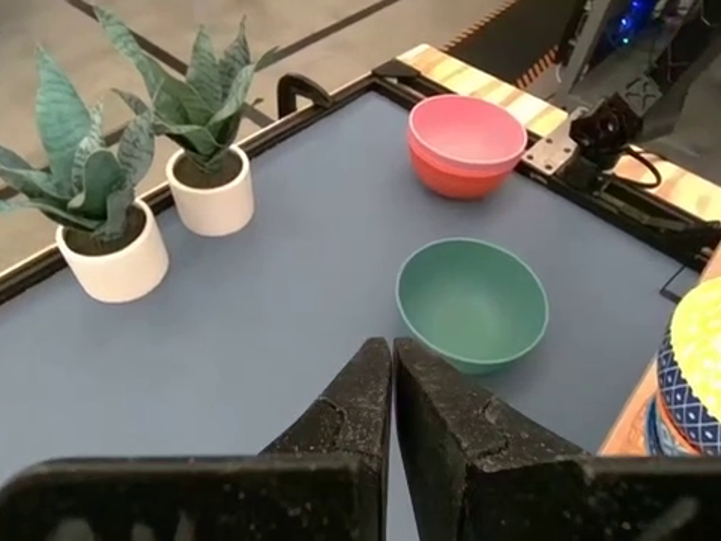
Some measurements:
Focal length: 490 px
the pink bowl located at (464,132) vs the point at (206,406) farther:
pink bowl located at (464,132)
proximity winner the point at (509,283) vs the point at (625,30):
point at (509,283)
lens-to-point at (346,269) distance (centimeters):
58.1
